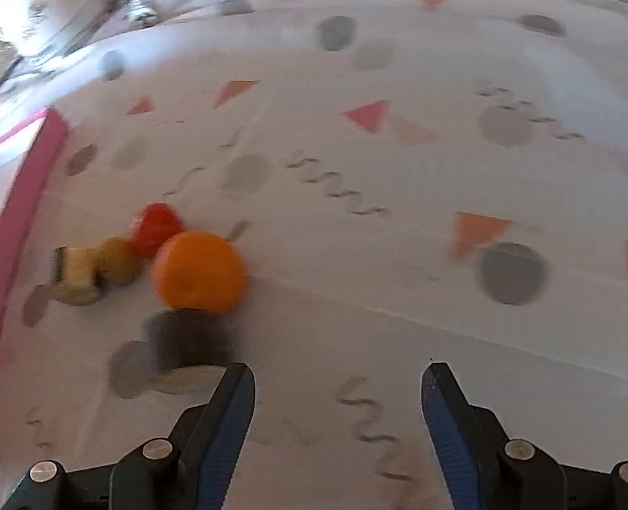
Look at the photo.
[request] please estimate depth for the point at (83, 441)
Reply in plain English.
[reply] The distance between the lens and the point at (83, 441) is 17.1 cm.
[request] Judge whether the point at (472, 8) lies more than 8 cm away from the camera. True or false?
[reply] True.
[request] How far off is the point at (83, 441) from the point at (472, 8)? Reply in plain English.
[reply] Straight-line distance, the point at (472, 8) to the point at (83, 441): 33.9 cm.
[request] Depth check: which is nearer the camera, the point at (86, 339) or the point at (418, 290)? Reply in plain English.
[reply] Of the point at (86, 339) and the point at (418, 290), nearest the camera position is the point at (418, 290).
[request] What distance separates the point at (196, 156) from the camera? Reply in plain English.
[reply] The photo places the point at (196, 156) at a depth of 24.0 cm.
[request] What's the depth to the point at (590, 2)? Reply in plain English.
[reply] Looking through the camera, the point at (590, 2) is about 20.5 cm away.
